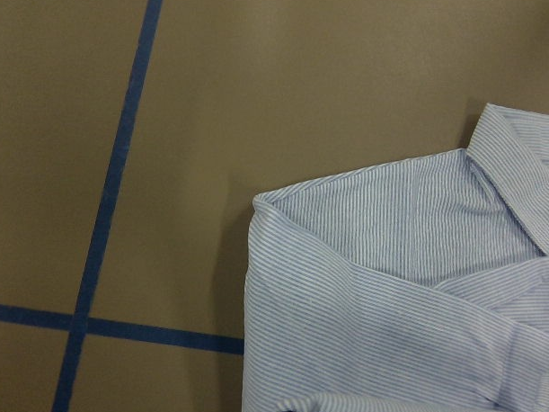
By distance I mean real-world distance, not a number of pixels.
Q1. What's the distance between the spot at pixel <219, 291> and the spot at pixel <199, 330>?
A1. 2.9 cm.

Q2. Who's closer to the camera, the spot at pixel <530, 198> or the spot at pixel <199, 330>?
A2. The spot at pixel <199, 330>.

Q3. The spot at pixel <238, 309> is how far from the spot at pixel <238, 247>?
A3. 4.1 cm.

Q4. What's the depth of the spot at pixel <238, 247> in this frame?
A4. 28.5 cm.

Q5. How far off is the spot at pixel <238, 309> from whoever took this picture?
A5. 27.9 cm.

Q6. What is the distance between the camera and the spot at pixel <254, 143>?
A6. 29.8 cm.

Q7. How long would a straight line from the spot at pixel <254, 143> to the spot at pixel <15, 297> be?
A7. 18.3 cm.

